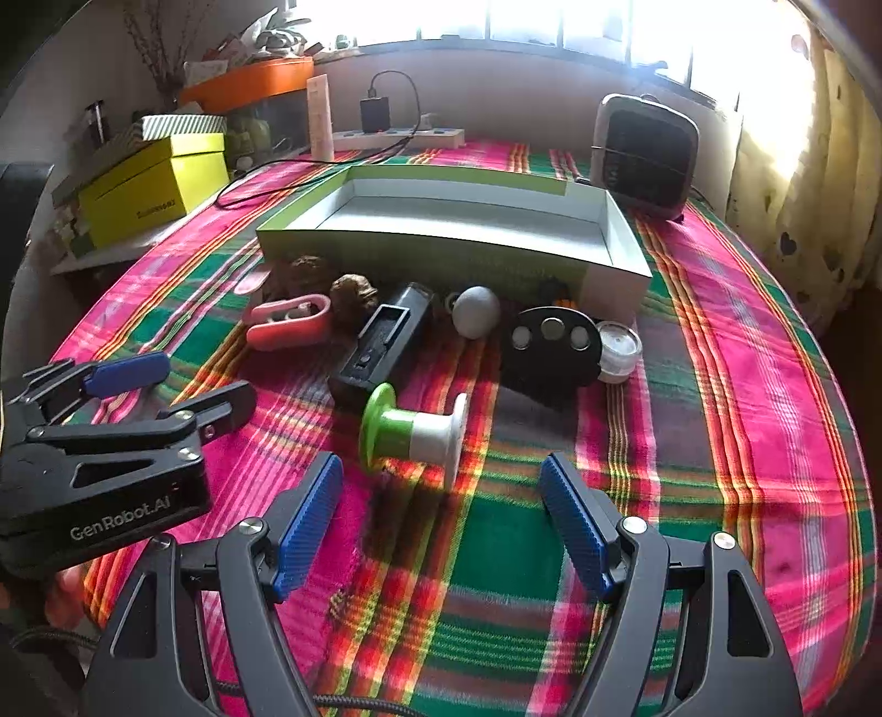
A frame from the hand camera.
quick one: does the green-and-white spool move right or left to get to the black oval disc? -> right
The grey ball is the target. Which way does the small white jar have to move in the image to reach it, right or left? -> left
What camera-frame translation would place the shallow open box seen at x=458, y=221 exactly where the grey ball seen at x=476, y=310 is (left/right, up/down, forward/back)? (Unit: cm) -> 0.1 cm right, 9.2 cm down, 10.0 cm back
Is the grey ball narrow enough for a parallel gripper with a 1 cm stroke? (Y/N) -> N
